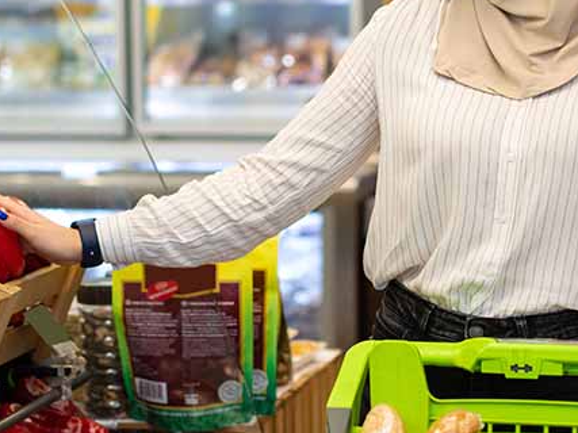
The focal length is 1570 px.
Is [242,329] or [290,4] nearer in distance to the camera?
[242,329]

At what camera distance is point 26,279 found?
2354 millimetres

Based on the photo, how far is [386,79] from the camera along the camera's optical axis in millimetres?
2298

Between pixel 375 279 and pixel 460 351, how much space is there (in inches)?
19.5

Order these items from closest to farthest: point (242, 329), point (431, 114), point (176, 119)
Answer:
point (431, 114)
point (242, 329)
point (176, 119)

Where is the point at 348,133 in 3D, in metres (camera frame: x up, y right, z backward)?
(0.13, 0.09, -2.36)

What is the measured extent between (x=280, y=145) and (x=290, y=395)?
85 centimetres

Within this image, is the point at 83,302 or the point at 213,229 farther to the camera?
the point at 83,302

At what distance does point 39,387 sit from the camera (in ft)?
8.27

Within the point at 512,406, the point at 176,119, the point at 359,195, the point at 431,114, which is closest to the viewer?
the point at 512,406

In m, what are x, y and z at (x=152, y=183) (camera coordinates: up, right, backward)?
(0.10, -0.43, -4.89)

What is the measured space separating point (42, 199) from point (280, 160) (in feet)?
2.42

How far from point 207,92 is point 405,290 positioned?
3.68 metres

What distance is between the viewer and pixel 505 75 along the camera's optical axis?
86.7 inches

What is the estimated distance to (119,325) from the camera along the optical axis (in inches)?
112

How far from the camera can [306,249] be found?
533 centimetres

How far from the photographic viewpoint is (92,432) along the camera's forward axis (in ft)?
8.68

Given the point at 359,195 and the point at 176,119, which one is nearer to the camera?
the point at 359,195

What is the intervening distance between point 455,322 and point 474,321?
3cm

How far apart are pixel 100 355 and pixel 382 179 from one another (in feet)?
2.88

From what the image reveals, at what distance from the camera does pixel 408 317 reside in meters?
2.32

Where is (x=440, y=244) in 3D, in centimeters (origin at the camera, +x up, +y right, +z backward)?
(-4, 22, -224)

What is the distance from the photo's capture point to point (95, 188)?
134 inches
